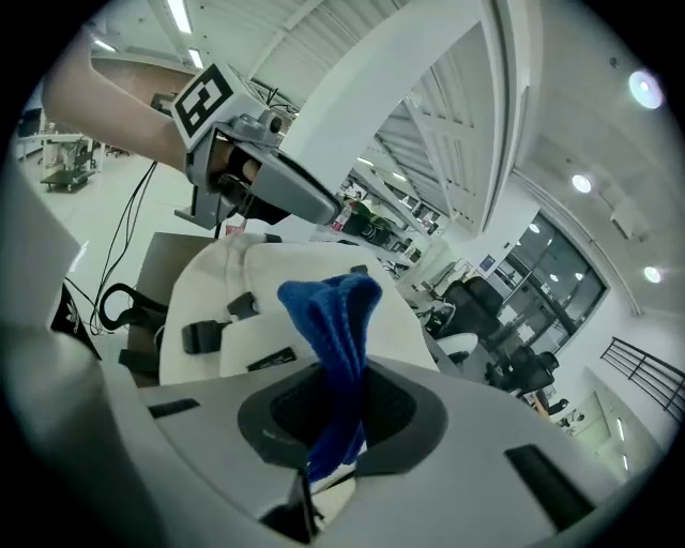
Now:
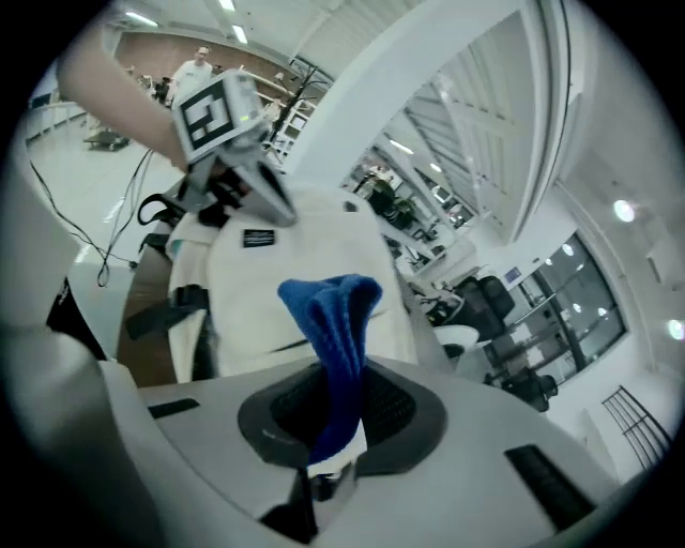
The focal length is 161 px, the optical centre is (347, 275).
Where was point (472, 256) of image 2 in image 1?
[446, 253]
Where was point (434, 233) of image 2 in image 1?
[409, 242]
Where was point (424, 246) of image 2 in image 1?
[402, 256]
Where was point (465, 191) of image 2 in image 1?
[434, 198]
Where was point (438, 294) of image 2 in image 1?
[431, 305]
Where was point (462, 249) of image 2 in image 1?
[436, 249]
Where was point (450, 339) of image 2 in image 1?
[453, 348]
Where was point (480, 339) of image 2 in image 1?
[477, 338]
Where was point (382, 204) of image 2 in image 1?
[360, 225]
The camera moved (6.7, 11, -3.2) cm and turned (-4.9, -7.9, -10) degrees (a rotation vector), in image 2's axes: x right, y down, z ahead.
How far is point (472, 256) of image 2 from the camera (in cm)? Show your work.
Same point in image 1: (446, 253)
Lens distortion: too large to triangulate
Depth by eye ≈ 421.1 cm
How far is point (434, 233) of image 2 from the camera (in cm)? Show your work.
Same point in image 1: (409, 242)
Lens distortion: too large to triangulate
Depth by eye ≈ 207.4 cm
